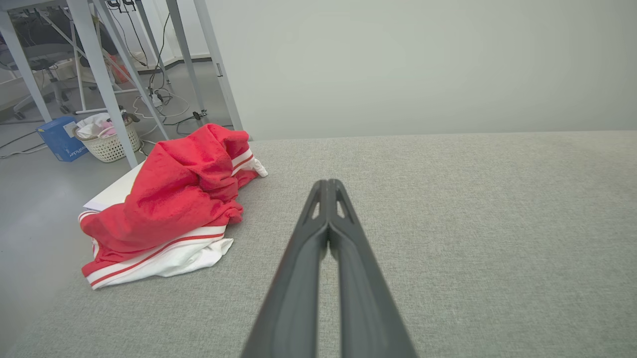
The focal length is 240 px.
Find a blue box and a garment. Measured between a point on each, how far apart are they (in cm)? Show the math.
Blue box: pixel (65, 144), depth: about 118.5 cm
Garment: pixel (156, 234), depth: about 23.1 cm
Difference across the image: about 114.8 cm
Depth difference = 118.5 - 23.1 = 95.4 cm
Straight-line distance = sqrt(difference across the image^2 + depth difference^2) = sqrt(114.8^2 + 95.4^2) = 149.3 cm
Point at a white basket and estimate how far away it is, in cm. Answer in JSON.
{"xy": [105, 148], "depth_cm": 112.3}
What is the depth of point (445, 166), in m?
0.349
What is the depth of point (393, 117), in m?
0.653
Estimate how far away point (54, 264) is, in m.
0.721
